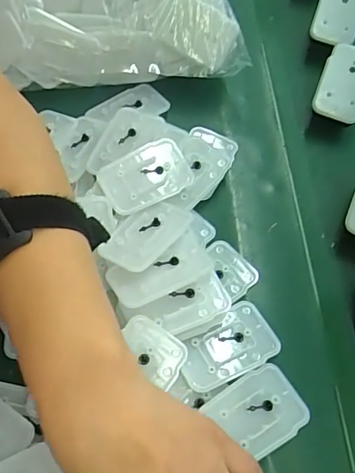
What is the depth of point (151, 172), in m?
0.341
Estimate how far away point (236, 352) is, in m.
0.294
